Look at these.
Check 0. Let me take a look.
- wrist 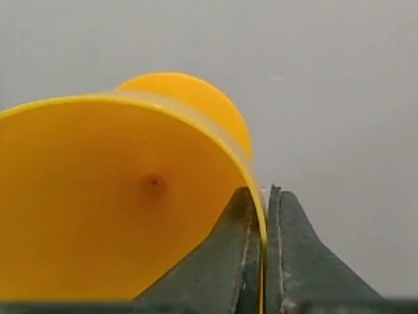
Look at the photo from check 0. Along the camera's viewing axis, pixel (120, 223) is 17.1 cm out.
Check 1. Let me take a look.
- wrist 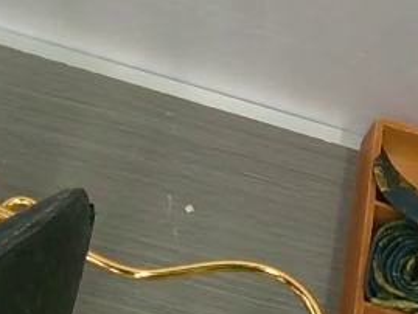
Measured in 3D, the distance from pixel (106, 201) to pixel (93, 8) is 17.2 cm.
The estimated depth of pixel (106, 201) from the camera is 52.0 cm.
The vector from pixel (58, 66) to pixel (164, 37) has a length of 10.4 cm.
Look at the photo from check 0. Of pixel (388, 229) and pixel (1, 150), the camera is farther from pixel (388, 229).
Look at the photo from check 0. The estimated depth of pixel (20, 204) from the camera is 14.4 cm.
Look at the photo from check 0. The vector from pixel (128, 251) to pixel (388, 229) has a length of 35.0 cm.
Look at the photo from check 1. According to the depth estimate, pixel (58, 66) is 58.1 cm from the camera.
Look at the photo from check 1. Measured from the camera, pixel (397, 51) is 48.9 cm away.
